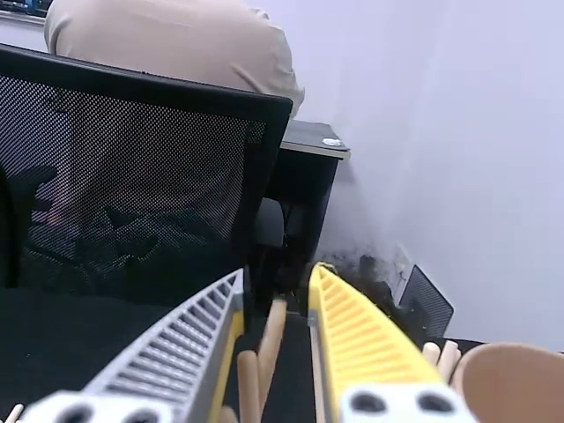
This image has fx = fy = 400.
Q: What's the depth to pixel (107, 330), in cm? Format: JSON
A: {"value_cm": 31.9}
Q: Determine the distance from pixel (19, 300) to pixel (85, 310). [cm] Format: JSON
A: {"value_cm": 5.6}
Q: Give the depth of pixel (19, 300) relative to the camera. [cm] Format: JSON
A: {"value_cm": 33.3}
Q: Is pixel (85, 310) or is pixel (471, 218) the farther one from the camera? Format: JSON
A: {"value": "pixel (471, 218)"}
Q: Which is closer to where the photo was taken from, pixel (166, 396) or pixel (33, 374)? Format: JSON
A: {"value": "pixel (166, 396)"}
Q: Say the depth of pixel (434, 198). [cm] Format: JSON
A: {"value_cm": 112.6}
